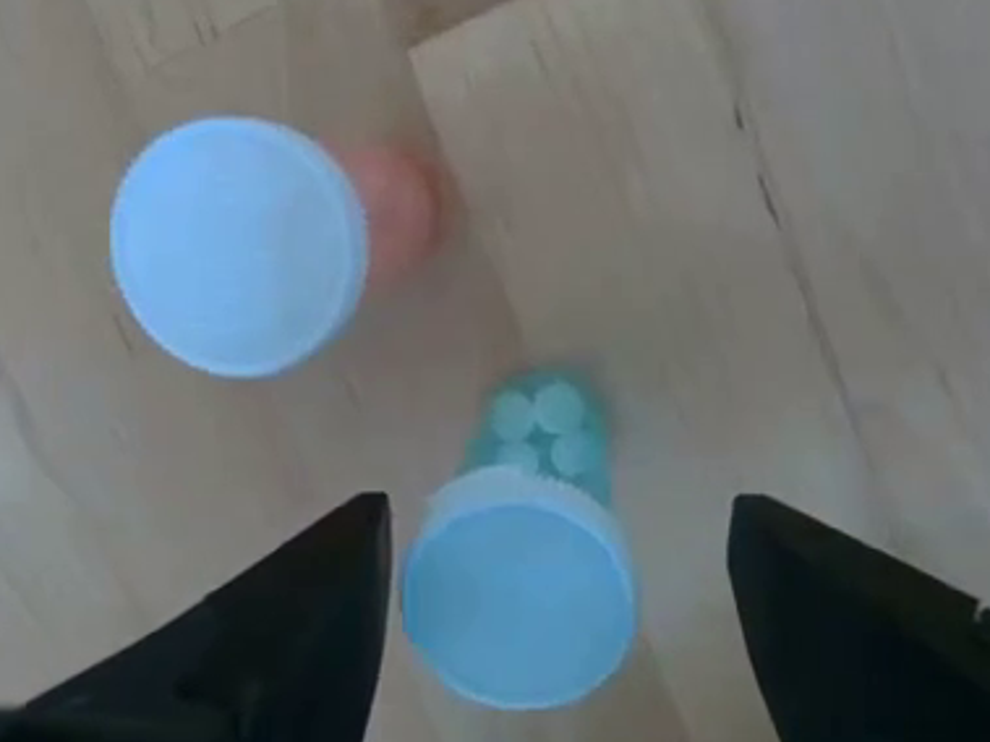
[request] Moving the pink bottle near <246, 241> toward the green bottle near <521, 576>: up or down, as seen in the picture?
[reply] Down.
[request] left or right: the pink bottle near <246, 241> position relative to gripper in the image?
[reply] Left.
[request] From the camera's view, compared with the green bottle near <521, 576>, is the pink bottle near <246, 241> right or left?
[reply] Left.
